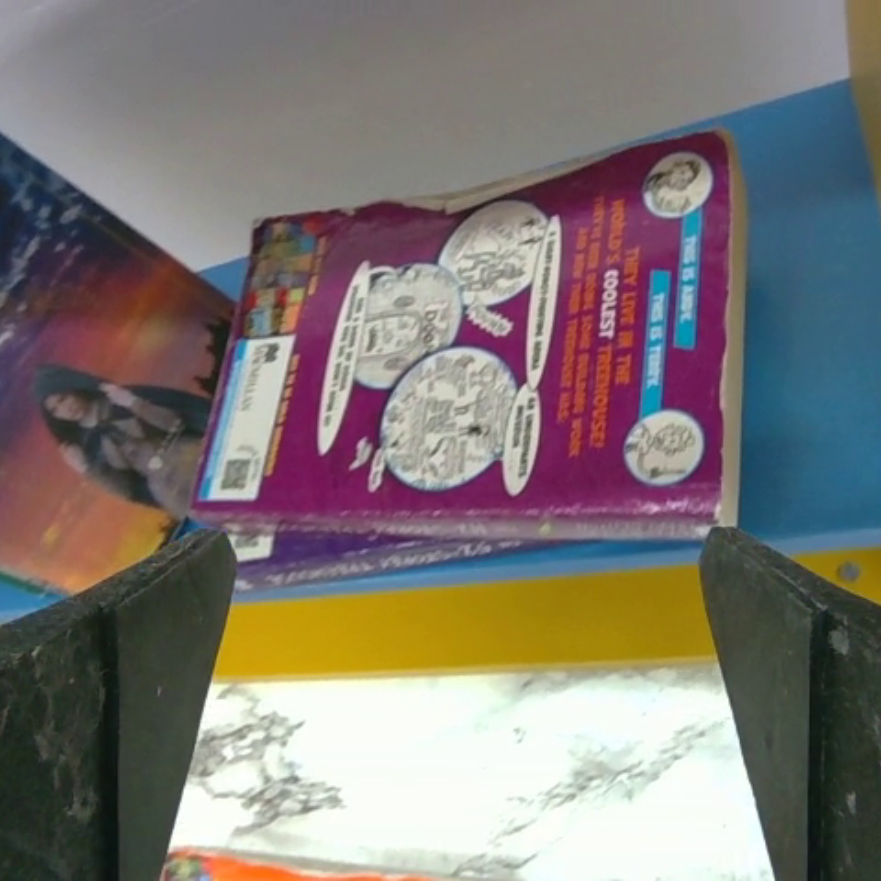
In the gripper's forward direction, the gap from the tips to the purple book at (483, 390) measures 0.100 meters.
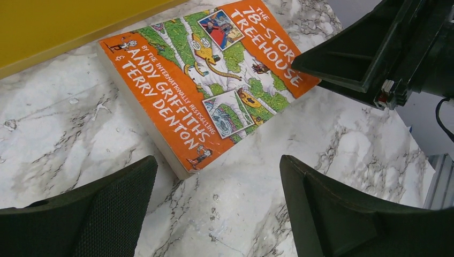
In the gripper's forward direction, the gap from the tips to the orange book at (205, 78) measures 0.091 meters.
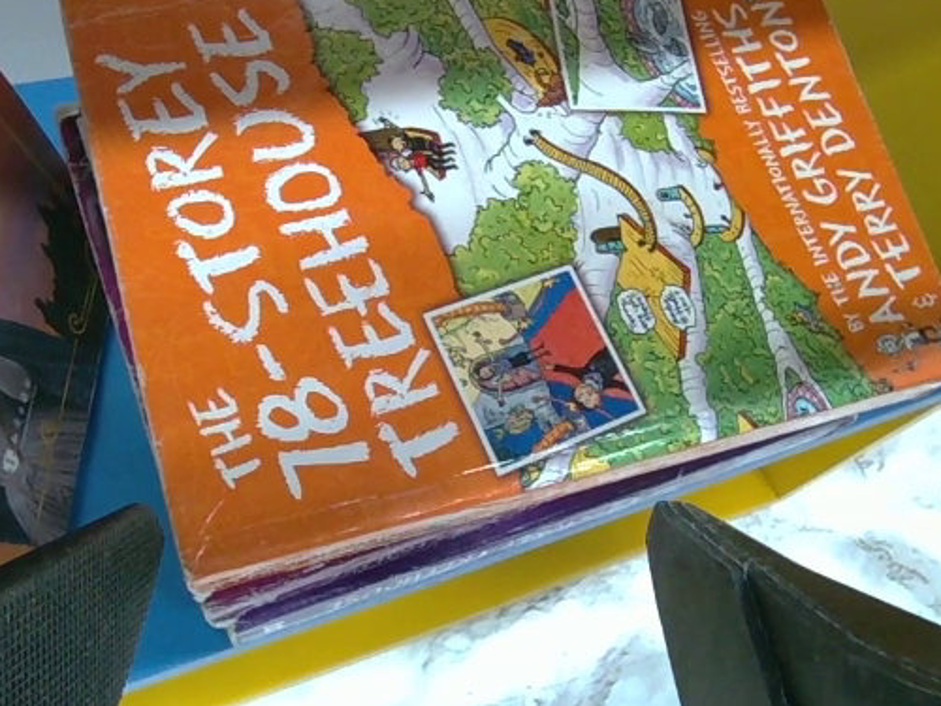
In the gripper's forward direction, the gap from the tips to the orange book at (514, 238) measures 0.068 meters.
